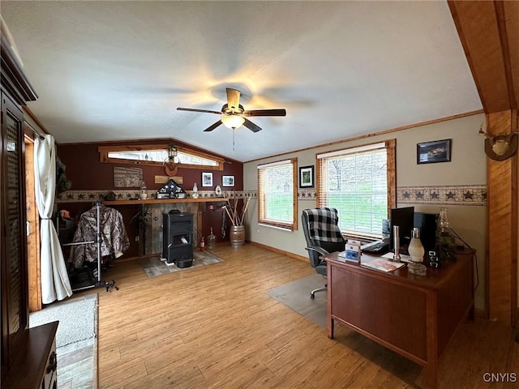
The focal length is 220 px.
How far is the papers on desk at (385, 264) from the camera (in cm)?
179.7
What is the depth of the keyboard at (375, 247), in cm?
225.4
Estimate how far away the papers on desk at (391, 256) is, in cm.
197.2
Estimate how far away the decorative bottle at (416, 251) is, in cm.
168.1
